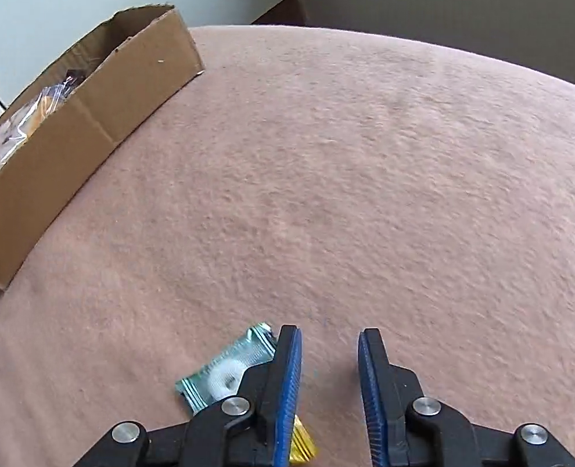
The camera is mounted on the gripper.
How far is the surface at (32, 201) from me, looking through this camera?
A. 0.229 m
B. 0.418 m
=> A
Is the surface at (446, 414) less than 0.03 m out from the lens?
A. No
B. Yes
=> A
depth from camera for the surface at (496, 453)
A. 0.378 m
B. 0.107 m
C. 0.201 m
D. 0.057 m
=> D
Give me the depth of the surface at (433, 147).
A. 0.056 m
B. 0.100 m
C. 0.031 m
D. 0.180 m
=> D
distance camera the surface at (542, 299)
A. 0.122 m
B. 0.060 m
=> A
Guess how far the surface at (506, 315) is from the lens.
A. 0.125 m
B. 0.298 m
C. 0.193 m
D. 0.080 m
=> A
